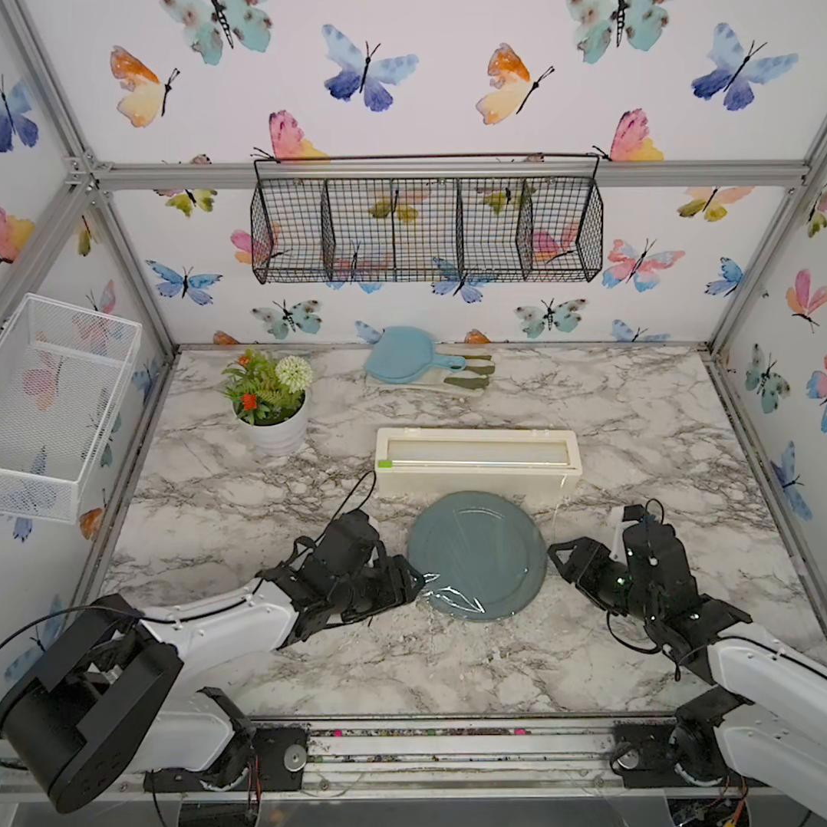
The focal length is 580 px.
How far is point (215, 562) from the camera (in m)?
0.933
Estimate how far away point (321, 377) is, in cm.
118.3
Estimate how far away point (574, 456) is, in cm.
96.3
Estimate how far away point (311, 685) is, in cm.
81.4
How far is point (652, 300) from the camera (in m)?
1.175
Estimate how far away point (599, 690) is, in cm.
81.2
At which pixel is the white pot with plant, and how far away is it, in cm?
(268, 399), 94.9 cm
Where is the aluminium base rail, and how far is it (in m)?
(403, 756), 0.767 m
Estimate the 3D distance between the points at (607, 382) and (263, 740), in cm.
86.9
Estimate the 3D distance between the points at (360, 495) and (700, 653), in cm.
56.6
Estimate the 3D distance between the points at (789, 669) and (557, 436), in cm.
50.6
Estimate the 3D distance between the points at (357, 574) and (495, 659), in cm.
27.1
